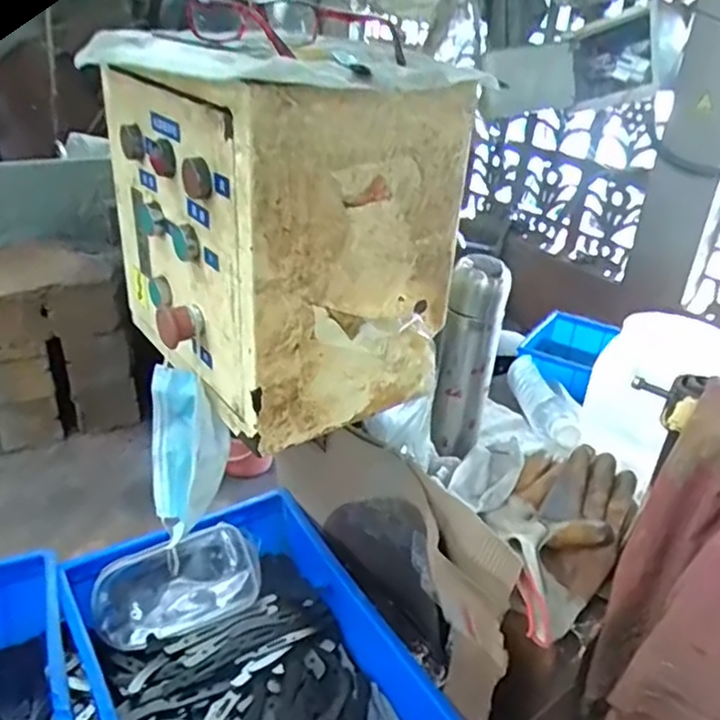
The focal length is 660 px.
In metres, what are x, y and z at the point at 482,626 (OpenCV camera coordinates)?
(0.109, 0.236, 0.585)

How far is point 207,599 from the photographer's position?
80.3 centimetres

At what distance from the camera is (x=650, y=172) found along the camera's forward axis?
255.3cm

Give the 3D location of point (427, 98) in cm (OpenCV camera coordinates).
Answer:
(4.8, -18.9, 47.6)

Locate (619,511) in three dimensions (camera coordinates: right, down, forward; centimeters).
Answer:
(24.8, 14.4, 63.0)

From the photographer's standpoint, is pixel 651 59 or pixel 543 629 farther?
pixel 651 59

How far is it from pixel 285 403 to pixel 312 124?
0.216 m

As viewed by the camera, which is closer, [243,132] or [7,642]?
[243,132]

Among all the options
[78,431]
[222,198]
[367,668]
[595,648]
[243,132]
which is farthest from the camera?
[78,431]

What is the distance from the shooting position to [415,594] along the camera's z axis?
749 mm

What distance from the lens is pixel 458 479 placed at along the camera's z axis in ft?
2.144

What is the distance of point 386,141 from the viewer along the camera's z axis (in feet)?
1.574

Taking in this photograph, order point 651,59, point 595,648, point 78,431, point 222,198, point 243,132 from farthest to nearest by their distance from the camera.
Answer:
point 651,59 → point 78,431 → point 595,648 → point 222,198 → point 243,132

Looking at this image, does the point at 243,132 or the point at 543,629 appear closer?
the point at 243,132

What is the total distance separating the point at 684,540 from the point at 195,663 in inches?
20.88

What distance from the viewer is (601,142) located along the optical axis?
267.4 centimetres

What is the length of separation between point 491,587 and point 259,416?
24.9cm

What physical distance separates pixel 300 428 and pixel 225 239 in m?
0.169

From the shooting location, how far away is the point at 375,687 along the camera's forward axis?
2.371 ft

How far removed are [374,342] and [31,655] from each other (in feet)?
1.938

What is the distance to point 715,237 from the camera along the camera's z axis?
90.73 inches

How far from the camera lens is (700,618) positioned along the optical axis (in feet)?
1.550

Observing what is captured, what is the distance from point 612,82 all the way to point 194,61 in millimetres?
2437
